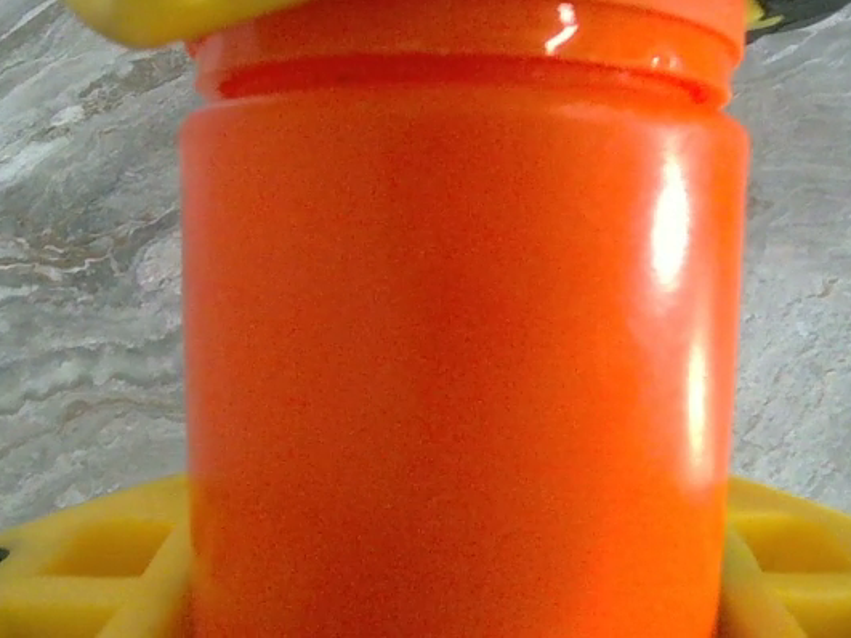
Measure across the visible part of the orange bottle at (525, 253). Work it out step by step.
Actual span ~ 5.0 cm
Endpoints: (186, 253), (739, 253)
Span in the image = 739 - 186 = 553 px
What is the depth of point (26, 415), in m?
0.249
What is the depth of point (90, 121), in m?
0.326
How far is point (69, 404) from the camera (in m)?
0.250
